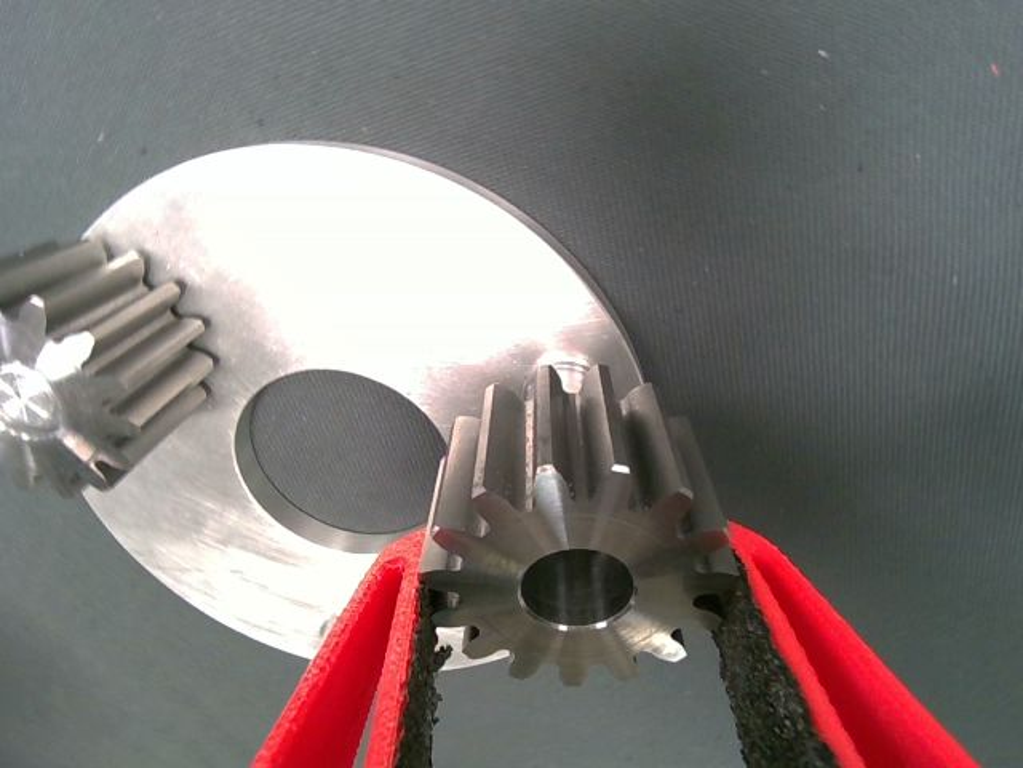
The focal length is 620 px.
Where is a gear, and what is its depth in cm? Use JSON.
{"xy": [101, 375], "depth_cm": 10.3}
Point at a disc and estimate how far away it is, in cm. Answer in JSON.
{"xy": [368, 263], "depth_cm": 11.6}
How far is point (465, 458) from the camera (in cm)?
9.0
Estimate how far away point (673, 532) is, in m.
0.076
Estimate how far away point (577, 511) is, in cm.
7.5
